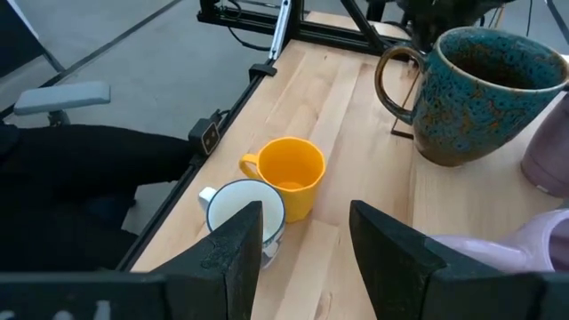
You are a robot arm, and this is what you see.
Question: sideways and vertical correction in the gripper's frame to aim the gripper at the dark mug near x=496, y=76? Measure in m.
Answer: right: 0.199 m / up: 0.037 m

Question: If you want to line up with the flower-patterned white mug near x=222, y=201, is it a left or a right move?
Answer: left

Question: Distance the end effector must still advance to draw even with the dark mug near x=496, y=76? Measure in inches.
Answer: around 7.7 in

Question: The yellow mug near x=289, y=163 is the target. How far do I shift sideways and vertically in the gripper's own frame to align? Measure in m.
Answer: left: 0.002 m / down: 0.093 m

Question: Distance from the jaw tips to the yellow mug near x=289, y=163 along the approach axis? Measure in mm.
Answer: around 295 mm

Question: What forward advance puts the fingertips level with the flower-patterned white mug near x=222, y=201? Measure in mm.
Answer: around 193 mm

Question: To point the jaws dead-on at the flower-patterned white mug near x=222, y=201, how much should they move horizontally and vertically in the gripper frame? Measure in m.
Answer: left: 0.079 m / down: 0.100 m

